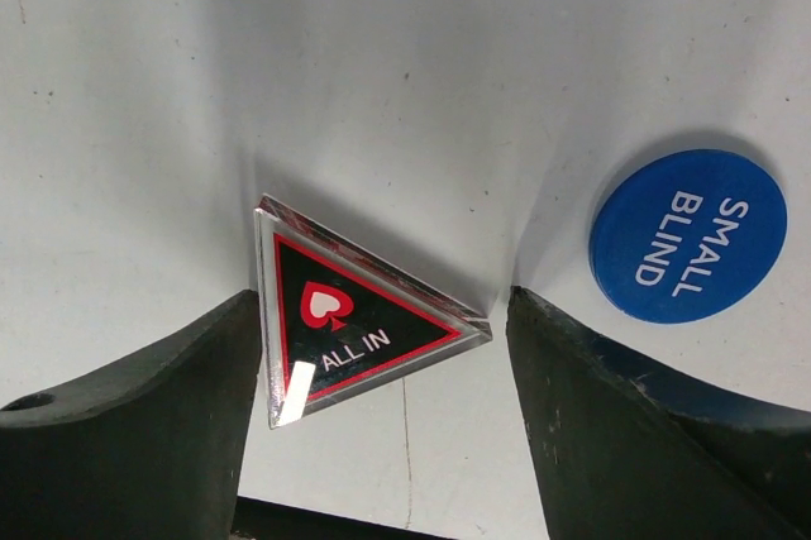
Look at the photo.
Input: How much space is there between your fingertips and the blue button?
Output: 3.2 inches
